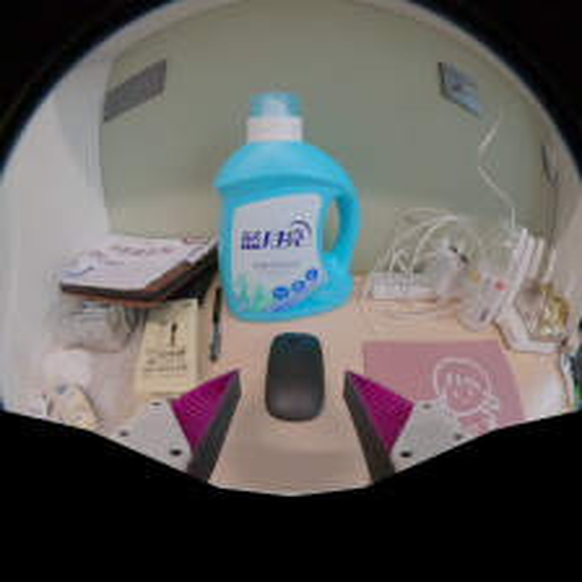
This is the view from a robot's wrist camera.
Input: For my lab report, what is the width of the mouse near <294, 391>? [centimetres] Reply in plain English.
Output: Close to 5.3 cm.
Input: The blue detergent bottle near <276, 190> is how far from the camera? [centimetres] Reply in plain English.
Output: It's 20.6 cm away.
